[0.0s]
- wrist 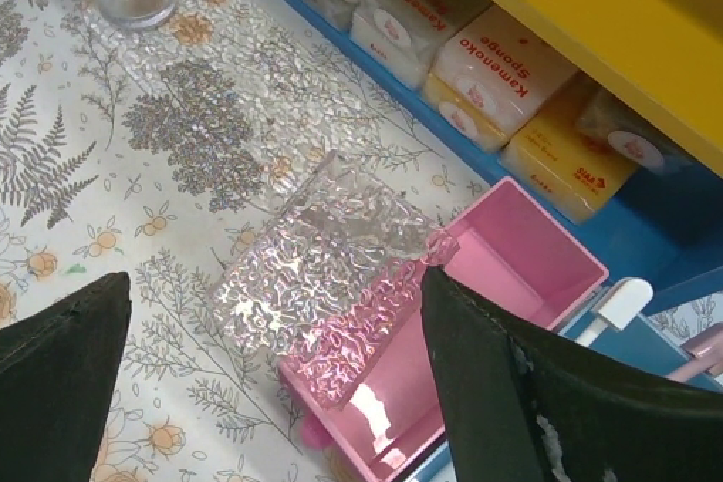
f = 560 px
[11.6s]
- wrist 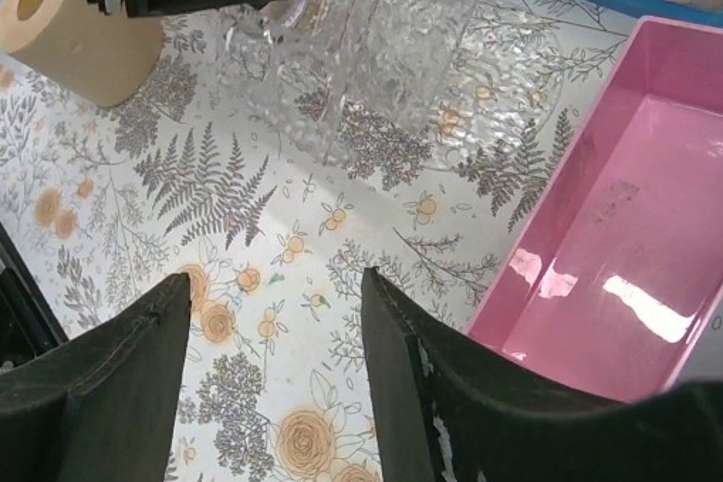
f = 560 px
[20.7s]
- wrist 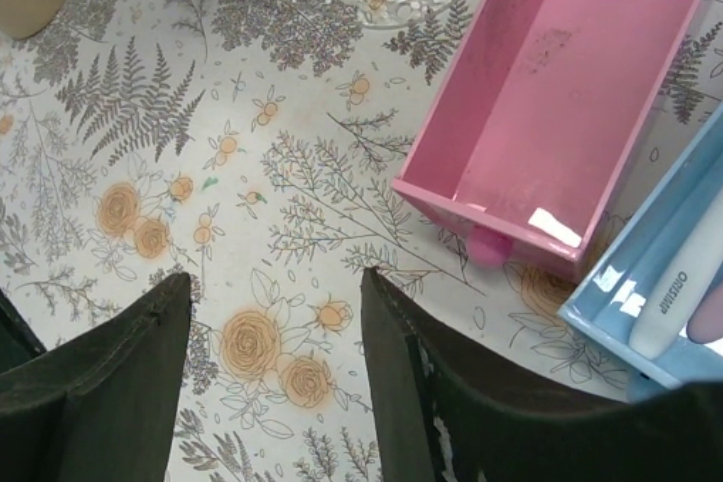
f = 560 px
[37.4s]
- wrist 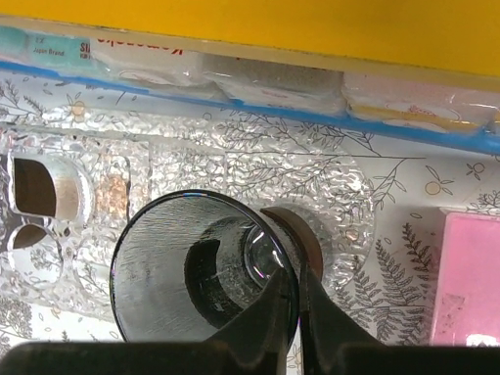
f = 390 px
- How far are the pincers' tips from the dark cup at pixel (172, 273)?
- Roughly 7.2 centimetres
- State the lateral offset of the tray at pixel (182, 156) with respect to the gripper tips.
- 8.1 centimetres left
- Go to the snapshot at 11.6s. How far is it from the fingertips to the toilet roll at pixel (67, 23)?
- Roughly 38.9 centimetres
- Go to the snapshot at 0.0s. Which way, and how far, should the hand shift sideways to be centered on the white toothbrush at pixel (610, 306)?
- 16.1 centimetres right
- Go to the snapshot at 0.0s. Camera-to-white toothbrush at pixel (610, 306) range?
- Roughly 26.9 centimetres
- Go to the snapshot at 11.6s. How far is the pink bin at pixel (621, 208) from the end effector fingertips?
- Roughly 22.5 centimetres
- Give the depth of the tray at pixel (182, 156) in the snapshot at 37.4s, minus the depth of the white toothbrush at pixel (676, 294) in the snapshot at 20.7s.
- 5.8 centimetres
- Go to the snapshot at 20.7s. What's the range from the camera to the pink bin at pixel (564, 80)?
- Roughly 27.2 centimetres
